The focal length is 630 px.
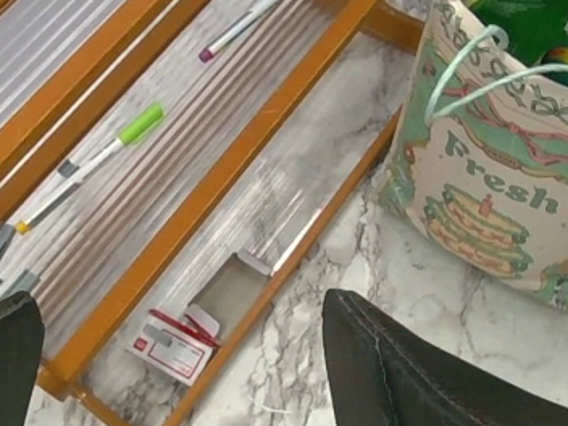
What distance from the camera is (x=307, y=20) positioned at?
52.6 centimetres

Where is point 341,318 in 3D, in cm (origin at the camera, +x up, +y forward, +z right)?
(-2.2, 13.2, 1.1)

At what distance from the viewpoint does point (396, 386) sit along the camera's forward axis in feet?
0.315

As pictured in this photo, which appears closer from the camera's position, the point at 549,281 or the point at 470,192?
the point at 470,192

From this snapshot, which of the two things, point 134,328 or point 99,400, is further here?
point 134,328

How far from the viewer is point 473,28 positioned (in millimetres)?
379

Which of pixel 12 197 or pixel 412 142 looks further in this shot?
pixel 412 142

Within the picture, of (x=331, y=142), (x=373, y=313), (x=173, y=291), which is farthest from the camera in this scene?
(x=331, y=142)

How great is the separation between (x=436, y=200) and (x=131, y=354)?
289 millimetres

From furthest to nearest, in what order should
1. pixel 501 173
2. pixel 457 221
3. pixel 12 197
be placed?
pixel 457 221 > pixel 12 197 > pixel 501 173

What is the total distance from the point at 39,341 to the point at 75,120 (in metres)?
0.371

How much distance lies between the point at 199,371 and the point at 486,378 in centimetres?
45.0

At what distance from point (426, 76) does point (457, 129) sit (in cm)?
4.6

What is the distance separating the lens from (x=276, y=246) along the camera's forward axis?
59.4 centimetres

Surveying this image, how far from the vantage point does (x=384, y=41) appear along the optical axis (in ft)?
2.287

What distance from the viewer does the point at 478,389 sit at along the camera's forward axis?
89 millimetres

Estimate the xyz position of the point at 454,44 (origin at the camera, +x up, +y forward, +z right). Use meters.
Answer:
(0.102, 0.399, 0.102)

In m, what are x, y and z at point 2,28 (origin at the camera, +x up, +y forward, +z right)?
(0.108, 0.353, -0.164)

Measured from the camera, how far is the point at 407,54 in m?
0.689

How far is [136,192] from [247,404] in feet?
0.685

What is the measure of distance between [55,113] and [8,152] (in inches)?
1.25

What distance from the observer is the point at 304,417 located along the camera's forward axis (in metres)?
0.522

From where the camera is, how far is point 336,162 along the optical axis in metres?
0.634
